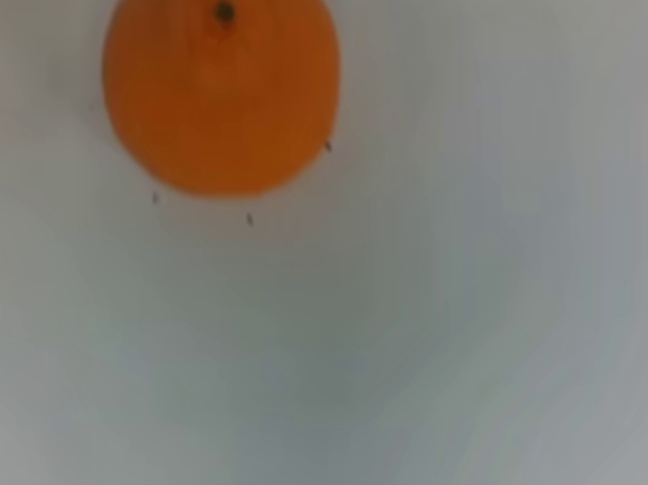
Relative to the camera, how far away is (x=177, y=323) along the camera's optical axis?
367 mm

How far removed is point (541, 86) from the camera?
38.2cm

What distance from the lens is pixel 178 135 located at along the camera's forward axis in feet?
1.095

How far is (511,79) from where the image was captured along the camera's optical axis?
1.253 feet

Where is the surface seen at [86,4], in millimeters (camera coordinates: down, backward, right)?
(-88, -382, -88)

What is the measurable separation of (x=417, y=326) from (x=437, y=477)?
0.054 metres

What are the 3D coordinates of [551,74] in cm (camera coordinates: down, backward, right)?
(-6.1, -38.2, 8.2)

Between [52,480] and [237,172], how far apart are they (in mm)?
129

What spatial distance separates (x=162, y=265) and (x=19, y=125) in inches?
2.94

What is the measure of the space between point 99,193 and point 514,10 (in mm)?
166

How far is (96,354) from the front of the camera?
1.197 ft

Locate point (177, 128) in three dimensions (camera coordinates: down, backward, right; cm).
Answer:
(-3.7, -33.2, -4.8)

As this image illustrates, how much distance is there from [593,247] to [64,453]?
0.203 m

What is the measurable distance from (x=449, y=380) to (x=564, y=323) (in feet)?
0.150

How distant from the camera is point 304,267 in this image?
0.371 m

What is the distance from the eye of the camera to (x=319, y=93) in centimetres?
34.6

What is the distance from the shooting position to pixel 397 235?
373 millimetres

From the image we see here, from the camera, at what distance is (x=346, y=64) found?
38.1 cm
